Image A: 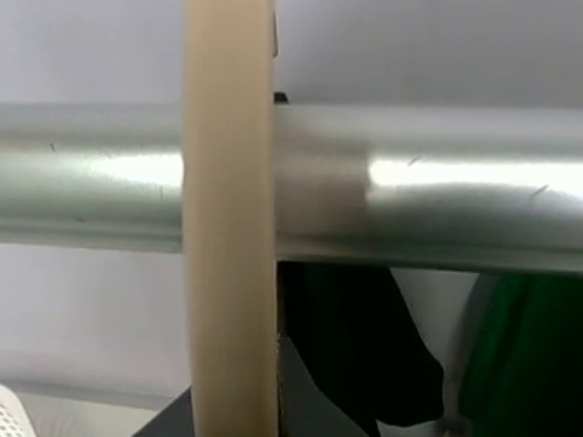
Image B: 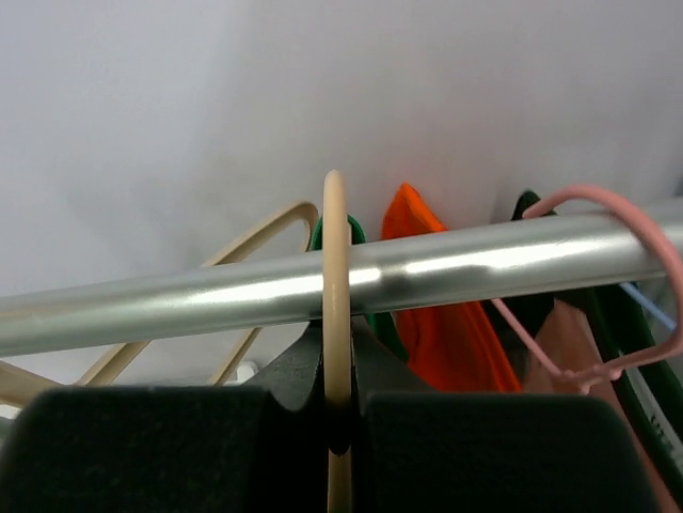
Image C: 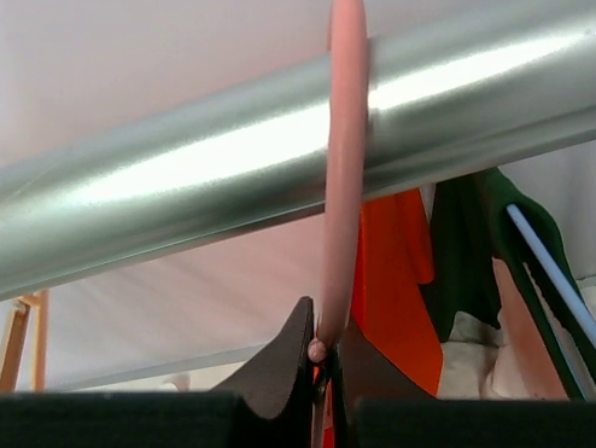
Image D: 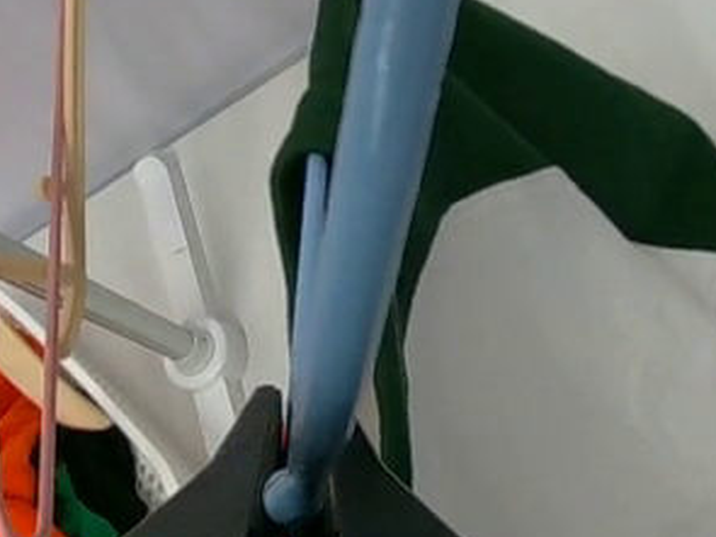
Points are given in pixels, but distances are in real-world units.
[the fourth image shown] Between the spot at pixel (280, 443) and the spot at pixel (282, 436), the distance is 3 millimetres.
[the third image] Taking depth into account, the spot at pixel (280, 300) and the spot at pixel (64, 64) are 320 millimetres apart.
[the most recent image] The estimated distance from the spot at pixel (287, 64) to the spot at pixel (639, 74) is 283 millimetres.
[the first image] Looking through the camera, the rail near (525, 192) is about 72 millimetres away.
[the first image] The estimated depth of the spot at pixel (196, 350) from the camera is 62 millimetres.
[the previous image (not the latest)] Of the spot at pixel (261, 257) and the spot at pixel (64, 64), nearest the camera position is the spot at pixel (64, 64).
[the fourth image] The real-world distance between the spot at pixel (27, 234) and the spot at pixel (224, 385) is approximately 306 millimetres.
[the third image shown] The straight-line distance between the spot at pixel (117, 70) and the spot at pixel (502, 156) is 261 millimetres.
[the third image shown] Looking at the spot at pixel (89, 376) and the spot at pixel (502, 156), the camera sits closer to the spot at pixel (502, 156).
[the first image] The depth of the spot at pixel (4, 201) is 83 millimetres.
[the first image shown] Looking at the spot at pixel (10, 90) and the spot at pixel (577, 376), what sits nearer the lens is the spot at pixel (577, 376).
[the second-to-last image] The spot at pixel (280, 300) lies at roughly 531 millimetres from the camera.
